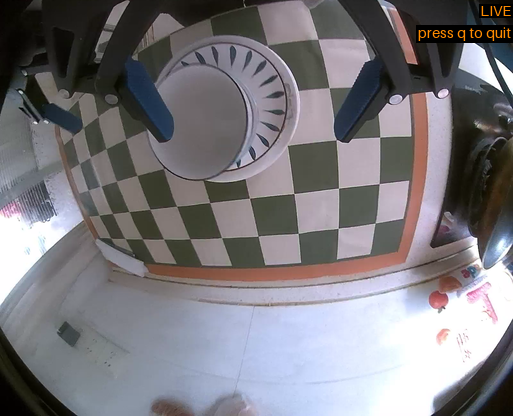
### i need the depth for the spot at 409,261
I'd say 33.6 cm.

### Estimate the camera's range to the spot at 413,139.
Approximately 23.4 cm.

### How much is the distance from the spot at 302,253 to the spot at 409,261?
Looks like 27.6 cm.

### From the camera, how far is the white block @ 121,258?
It's about 47.0 cm away.

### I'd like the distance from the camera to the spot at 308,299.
Approximately 37.6 cm.

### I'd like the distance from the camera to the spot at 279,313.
Roughly 36.9 cm from the viewpoint.

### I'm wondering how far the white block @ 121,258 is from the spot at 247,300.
Roughly 38.8 cm.

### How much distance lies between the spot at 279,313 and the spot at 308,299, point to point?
The distance is about 6.9 cm.

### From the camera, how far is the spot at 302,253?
I'd estimate 36.7 cm.

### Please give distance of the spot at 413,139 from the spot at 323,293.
approx 35.6 cm

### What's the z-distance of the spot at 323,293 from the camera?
The depth is 37.7 cm.

